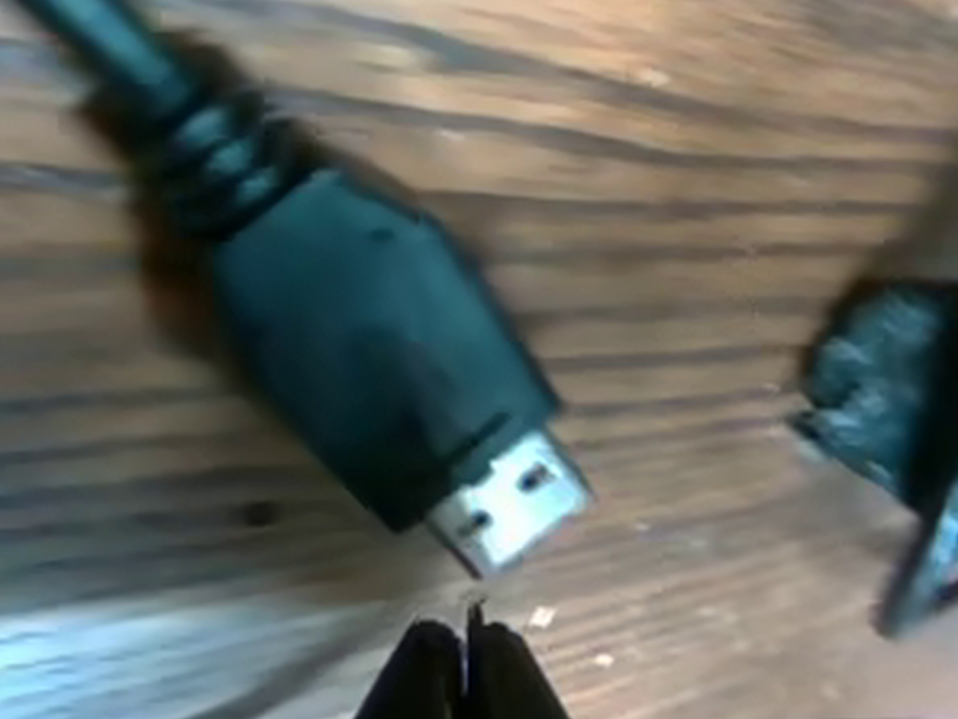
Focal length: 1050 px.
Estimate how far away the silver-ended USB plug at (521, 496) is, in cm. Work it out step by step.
Physical span ~ 1.2 cm
Edges: (452, 550), (567, 461)
Span in the image = sqrt((567 - 452)**2 + (550 - 461)**2) = 145 px
Depth = focal length * physical span / span in the image = 1050 * 1.2 / 145 = 8.7 cm
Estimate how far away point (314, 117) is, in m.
0.066
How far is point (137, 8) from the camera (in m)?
0.057
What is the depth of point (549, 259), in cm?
8.5
